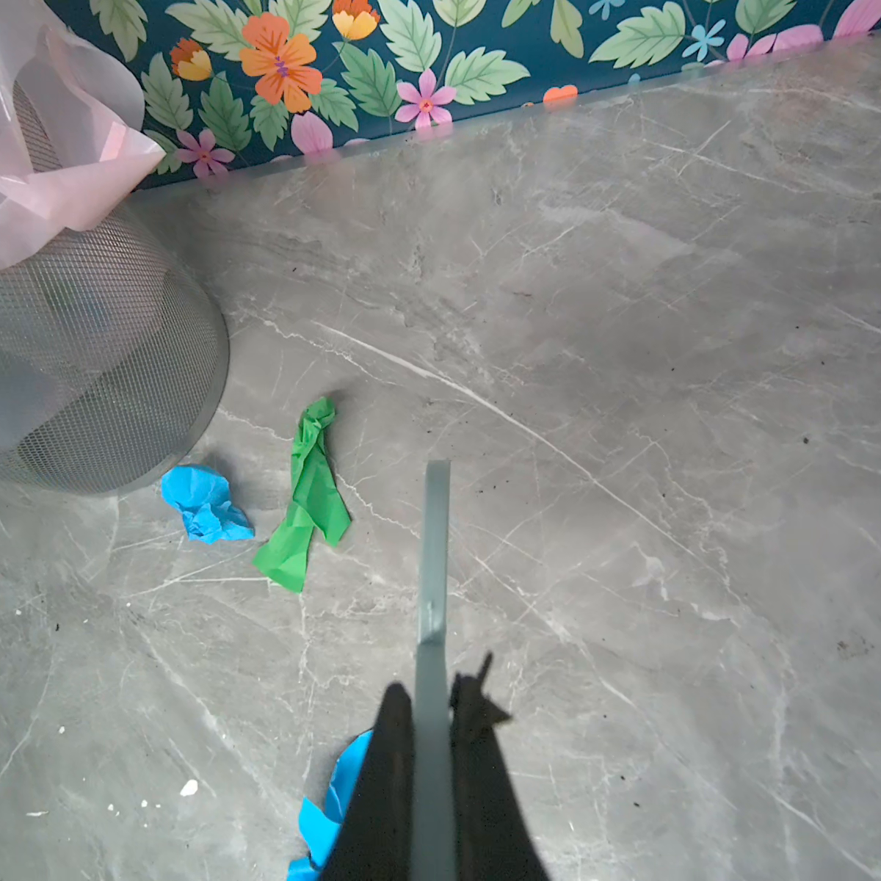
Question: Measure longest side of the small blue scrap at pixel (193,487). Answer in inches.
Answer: 3

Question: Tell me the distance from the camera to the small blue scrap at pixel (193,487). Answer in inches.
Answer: 15

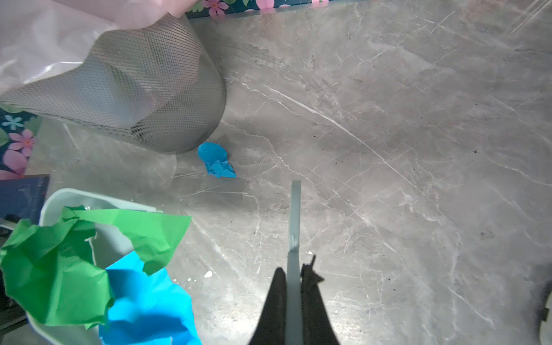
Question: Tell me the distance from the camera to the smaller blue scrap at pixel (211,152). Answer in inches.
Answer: 14

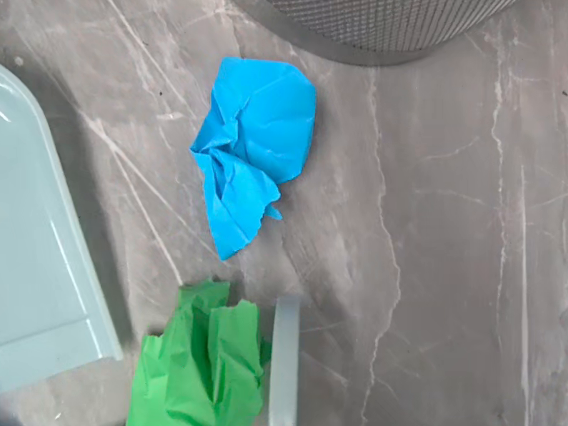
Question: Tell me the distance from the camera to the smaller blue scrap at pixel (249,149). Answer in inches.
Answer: 8

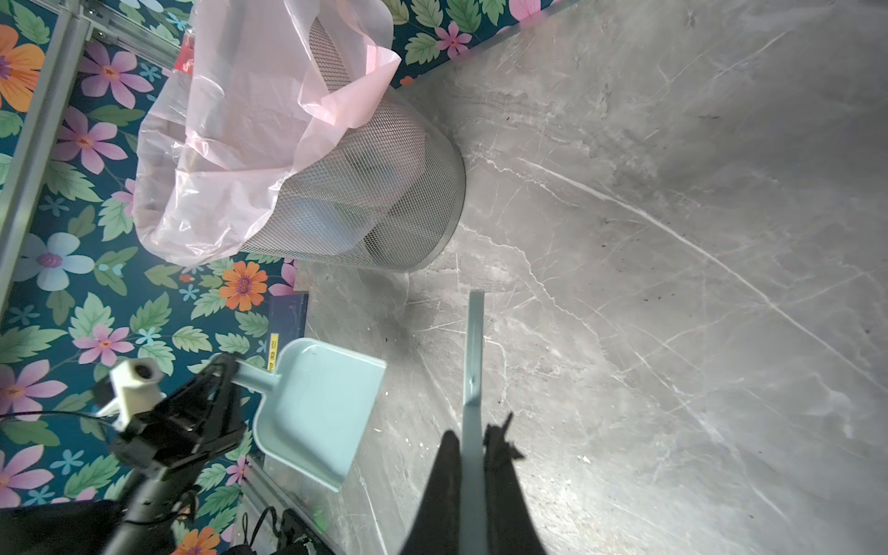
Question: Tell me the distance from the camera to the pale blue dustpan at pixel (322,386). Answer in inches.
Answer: 14

